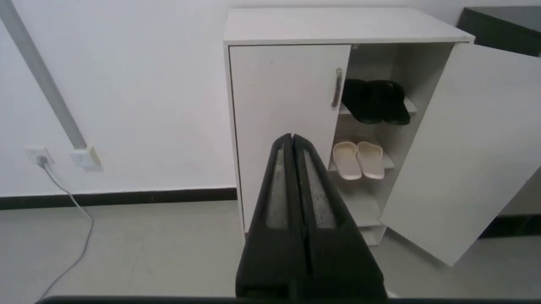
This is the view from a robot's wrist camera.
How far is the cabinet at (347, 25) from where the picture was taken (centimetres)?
I'd estimate 53.9 cm.

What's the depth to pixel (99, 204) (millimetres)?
Roughly 1049 mm from the viewpoint.

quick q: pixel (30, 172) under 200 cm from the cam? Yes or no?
yes

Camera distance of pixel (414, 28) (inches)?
I'd estimate 21.0 in.

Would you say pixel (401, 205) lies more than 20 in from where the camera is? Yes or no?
yes

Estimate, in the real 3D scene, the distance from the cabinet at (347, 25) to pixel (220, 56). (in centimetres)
About 34.0 cm.

